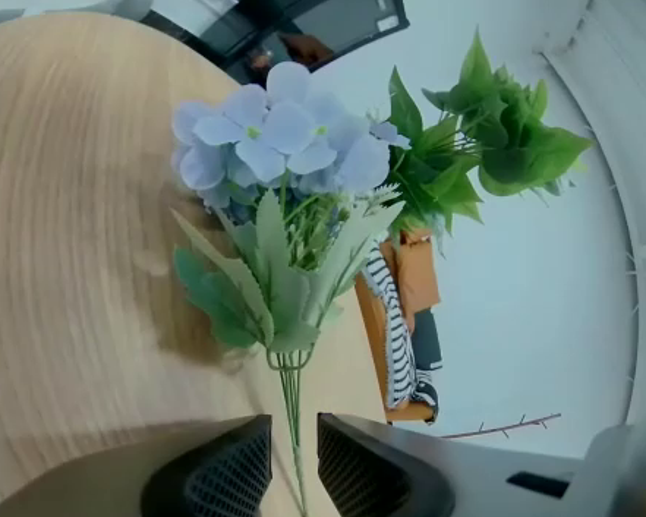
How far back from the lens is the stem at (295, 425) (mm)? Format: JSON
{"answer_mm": 116}

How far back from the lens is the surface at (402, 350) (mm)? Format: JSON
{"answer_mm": 1336}

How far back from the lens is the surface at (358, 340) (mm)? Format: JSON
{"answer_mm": 338}

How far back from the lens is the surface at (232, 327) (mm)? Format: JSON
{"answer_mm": 101}

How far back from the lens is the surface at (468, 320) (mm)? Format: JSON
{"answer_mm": 1648}

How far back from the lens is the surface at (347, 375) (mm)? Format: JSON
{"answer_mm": 263}

